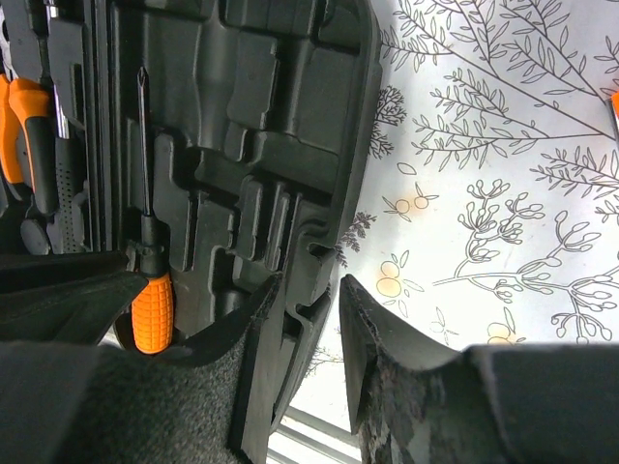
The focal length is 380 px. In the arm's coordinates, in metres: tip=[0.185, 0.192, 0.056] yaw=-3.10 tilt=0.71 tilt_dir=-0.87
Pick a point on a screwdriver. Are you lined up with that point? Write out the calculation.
Screwdriver: at (151, 308)
Going straight down, the gripper lands at: (360, 243)
Error right in the image ≈ -0.131 m
Error up in the image ≈ -0.057 m
Image right, in the arm's axes = (cos(yaw), sin(yaw)) = (cos(-3.10), sin(-3.10)) = (-0.999, -0.042)
Image up, in the arm's axes = (-sin(yaw), cos(yaw)) = (0.042, -0.999)
Move = error right * image right + error up * image up = -0.131 * (-0.999, -0.042) + (-0.057) * (0.042, -0.999) = (0.128, 0.062) m
Goal = tip + move = (0.185, 0.192) + (0.128, 0.062) = (0.313, 0.254) m
Length of the move = sqrt(0.128^2 + 0.062^2) = 0.142 m
Lined up (within 0.02 m)? 0.142 >= 0.02, so no
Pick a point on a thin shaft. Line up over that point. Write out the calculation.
Thin shaft: at (142, 76)
Going straight down, the gripper lands at: (360, 243)
Error right in the image ≈ -0.115 m
Error up in the image ≈ 0.083 m
Image right, in the arm's axes = (cos(yaw), sin(yaw)) = (cos(-3.10), sin(-3.10)) = (-0.999, -0.042)
Image up, in the arm's axes = (-sin(yaw), cos(yaw)) = (0.042, -0.999)
Move = error right * image right + error up * image up = -0.115 * (-0.999, -0.042) + 0.083 * (0.042, -0.999) = (0.118, -0.078) m
Goal = tip + move = (0.185, 0.192) + (0.118, -0.078) = (0.303, 0.114) m
Length of the move = sqrt(0.118^2 + (-0.078)^2) = 0.141 m
Lined up before moving (within 0.02 m)? 0.141 >= 0.02, so no
